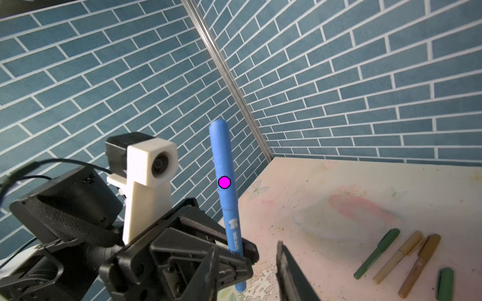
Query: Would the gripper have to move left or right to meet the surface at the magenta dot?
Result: Left.
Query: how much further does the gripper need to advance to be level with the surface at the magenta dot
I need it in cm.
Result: 2.7 centimeters.
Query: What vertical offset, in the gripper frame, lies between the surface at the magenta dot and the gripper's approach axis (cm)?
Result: 2.7 centimeters up.
